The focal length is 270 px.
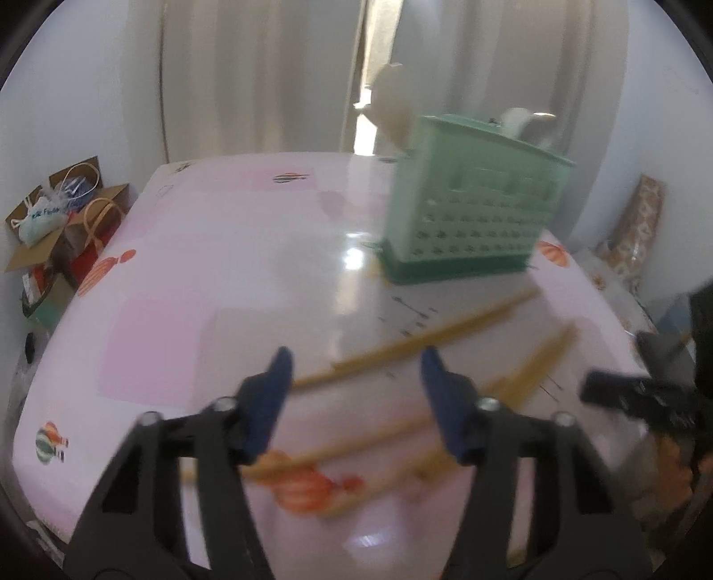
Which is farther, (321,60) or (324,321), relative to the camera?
(321,60)

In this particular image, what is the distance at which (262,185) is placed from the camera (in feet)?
1.120

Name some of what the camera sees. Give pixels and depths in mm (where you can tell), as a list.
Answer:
- pale drawstring bag [39,220]
- counter [187,286]: 194 mm

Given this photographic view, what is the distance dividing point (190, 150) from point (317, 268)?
3.666 feet

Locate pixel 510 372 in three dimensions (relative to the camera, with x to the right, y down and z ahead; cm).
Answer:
(11.4, 6.5, 17.4)

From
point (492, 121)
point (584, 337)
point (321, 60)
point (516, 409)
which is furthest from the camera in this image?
point (492, 121)

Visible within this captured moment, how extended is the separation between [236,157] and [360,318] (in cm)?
41.0

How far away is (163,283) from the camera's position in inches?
7.53

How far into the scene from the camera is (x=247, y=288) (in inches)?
7.99

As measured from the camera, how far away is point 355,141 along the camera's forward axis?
3.552 feet

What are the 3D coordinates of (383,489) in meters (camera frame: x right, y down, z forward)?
(0.014, 0.105, 0.112)

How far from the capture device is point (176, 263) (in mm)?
211

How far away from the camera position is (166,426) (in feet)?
0.202

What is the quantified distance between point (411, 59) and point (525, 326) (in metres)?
1.142

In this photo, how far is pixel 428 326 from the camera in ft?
0.654

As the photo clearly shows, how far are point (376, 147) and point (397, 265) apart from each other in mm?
1061

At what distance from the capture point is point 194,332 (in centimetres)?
16.5

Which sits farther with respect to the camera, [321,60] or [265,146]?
[265,146]
